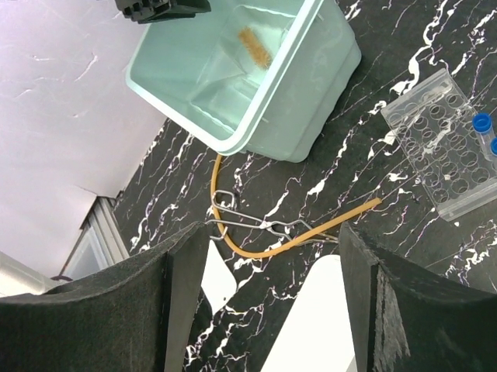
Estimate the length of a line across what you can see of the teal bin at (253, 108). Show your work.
Physical size ≈ 31.1 cm
Edge pixels: (126, 80), (347, 80)
Size in the image = 347 − 126 = 221 px
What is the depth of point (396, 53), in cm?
40.9
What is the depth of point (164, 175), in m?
0.639
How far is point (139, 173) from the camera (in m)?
0.693
